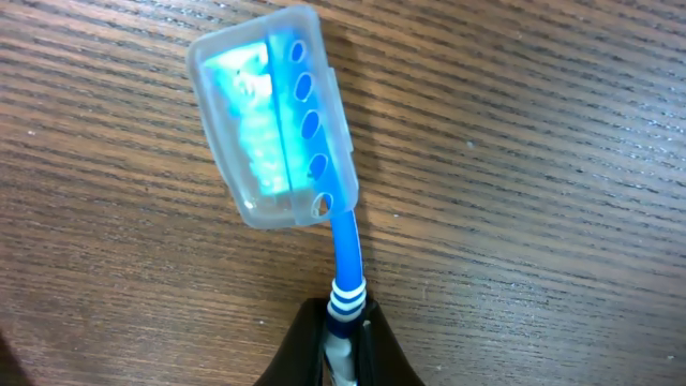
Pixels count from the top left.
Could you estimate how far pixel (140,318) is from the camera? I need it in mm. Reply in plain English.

Around 99 mm.

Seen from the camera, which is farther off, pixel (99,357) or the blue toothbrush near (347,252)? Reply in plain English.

Pixel (99,357) is the more distant one.

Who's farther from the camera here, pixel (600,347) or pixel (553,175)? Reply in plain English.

Pixel (600,347) is further away.

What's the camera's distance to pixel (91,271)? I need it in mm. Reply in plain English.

I'd say 91 mm.

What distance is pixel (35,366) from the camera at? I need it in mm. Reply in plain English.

Approximately 107 mm.

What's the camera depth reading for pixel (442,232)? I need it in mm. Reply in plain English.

Estimated at 87 mm.

